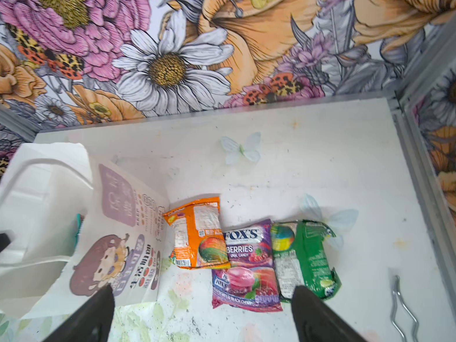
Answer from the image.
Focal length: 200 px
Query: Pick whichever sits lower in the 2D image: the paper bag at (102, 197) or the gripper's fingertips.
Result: the gripper's fingertips
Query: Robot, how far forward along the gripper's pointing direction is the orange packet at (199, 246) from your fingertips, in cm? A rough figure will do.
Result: 23 centimeters
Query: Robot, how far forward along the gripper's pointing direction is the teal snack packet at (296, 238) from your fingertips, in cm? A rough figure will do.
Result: 21 centimeters
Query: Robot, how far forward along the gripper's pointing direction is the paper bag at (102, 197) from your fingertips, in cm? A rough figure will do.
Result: 15 centimeters
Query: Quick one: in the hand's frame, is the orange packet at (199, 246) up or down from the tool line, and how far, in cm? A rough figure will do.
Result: down by 19 centimeters
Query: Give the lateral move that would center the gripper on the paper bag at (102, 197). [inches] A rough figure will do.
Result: left by 5 inches
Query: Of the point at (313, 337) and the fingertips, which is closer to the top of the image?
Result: the fingertips
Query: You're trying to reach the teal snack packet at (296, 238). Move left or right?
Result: right
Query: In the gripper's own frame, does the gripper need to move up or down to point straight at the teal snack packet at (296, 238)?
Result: down
